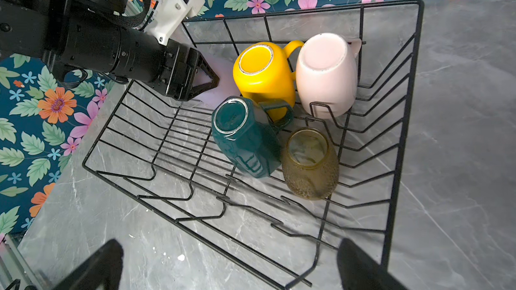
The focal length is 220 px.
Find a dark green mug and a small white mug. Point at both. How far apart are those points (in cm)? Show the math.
Dark green mug: at (246, 130), depth ~ 25.2 cm
Small white mug: at (327, 71), depth ~ 24.9 cm
Offset across the image ~ 11.2 cm
Depth offset = 25.2 - 24.9 = 0.3 cm
Total distance = sqrt(offset across the image**2 + depth offset**2) = sqrt(11.2**2 + 0.3**2) = 11.2 cm
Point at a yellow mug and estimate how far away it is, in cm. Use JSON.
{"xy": [263, 74], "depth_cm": 29.1}
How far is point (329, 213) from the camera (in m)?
0.301
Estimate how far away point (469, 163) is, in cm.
26.1
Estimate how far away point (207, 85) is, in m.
0.343
